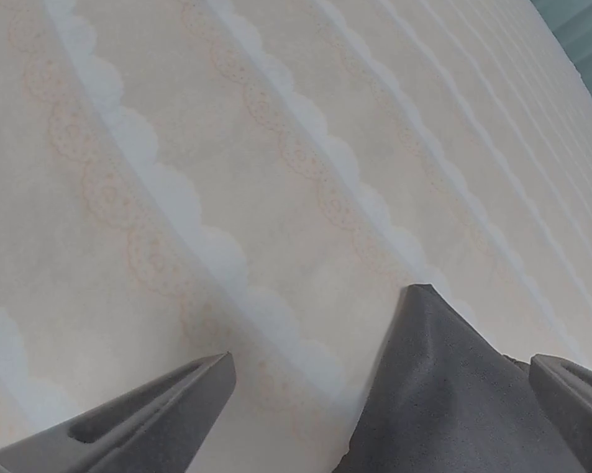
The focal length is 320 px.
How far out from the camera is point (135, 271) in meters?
0.110

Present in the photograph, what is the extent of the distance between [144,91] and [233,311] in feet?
0.313

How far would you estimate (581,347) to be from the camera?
222mm

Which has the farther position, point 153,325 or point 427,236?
point 427,236

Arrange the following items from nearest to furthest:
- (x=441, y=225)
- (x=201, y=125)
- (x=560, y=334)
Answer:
(x=201, y=125), (x=441, y=225), (x=560, y=334)

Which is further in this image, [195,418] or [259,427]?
[259,427]

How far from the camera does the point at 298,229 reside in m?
0.141

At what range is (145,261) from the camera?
0.113m

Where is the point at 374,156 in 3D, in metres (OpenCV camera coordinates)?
(0.042, -0.044, 0.171)

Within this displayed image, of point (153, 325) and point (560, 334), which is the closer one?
point (153, 325)

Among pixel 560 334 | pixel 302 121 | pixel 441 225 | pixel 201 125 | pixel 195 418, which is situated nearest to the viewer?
pixel 195 418

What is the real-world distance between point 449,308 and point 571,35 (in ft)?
4.914

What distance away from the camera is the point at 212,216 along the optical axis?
12.7cm

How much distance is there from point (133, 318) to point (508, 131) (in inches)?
13.01

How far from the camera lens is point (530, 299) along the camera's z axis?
0.201 meters

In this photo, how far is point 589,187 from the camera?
14.15 inches

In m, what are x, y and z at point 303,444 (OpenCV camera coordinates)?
(-0.001, 0.080, 0.115)

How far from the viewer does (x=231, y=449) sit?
0.346ft

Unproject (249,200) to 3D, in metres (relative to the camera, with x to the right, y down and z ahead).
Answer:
(-0.019, -0.015, 0.135)

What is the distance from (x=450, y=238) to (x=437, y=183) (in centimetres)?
3.7

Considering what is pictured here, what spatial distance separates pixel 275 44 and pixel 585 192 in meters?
0.466

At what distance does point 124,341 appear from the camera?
0.103 meters

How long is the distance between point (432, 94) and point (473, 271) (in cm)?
13.7
